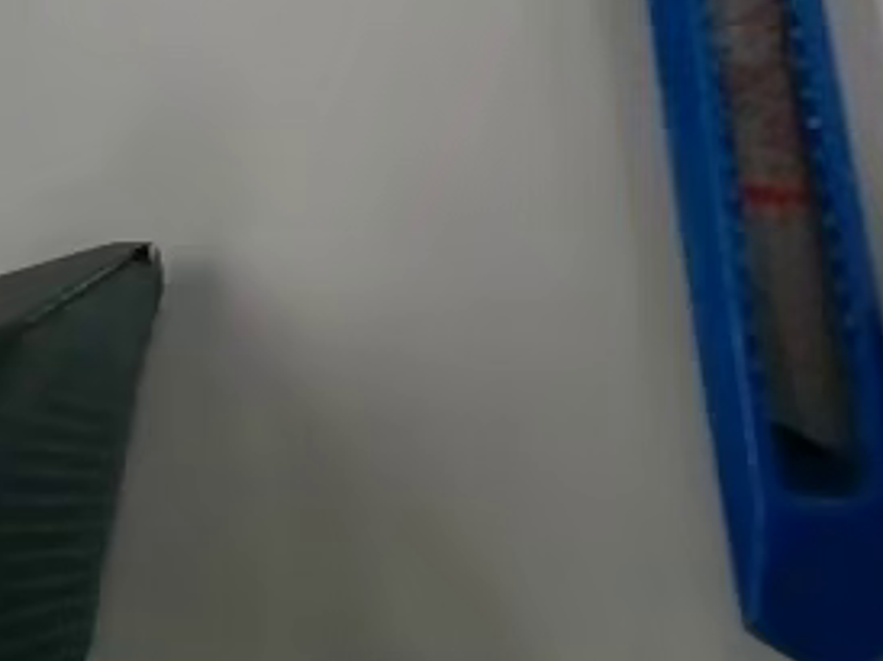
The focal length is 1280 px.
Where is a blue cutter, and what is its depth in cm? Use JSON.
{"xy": [787, 317], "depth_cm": 10.1}
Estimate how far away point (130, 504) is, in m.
0.100
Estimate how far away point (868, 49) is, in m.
0.113
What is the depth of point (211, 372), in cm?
10.3
